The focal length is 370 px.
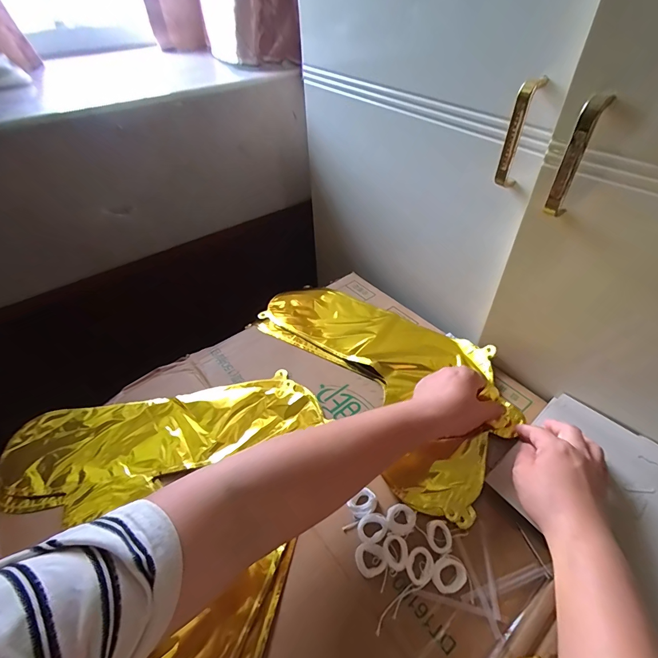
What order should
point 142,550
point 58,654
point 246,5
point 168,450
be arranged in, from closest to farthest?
point 58,654
point 142,550
point 168,450
point 246,5

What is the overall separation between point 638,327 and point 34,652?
0.636 metres

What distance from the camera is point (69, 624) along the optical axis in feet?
0.589

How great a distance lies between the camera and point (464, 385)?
39.6cm

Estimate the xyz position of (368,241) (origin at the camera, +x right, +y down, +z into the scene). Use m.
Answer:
(0.100, -0.224, 0.946)

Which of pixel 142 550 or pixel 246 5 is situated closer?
pixel 142 550

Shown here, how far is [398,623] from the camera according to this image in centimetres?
31.7

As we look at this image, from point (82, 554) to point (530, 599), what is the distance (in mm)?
355

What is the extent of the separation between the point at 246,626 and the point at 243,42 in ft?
3.275

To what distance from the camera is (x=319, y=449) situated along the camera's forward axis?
300 mm

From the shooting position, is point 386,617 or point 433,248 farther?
point 433,248

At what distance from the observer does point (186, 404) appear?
0.477 metres

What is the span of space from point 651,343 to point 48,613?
2.081 feet

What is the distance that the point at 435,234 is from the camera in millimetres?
880

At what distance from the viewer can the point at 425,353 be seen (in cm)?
52.2

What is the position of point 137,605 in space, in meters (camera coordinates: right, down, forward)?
(-0.103, 0.149, 0.199)

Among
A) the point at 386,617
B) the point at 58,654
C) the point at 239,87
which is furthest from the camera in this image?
the point at 239,87

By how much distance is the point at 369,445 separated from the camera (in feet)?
1.063

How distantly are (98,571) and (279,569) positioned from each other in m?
0.189

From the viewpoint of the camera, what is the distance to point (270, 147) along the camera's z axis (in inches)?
33.29

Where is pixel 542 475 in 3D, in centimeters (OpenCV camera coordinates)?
(19.0, 13.1, 33.0)

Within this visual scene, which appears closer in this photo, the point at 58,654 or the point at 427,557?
the point at 58,654
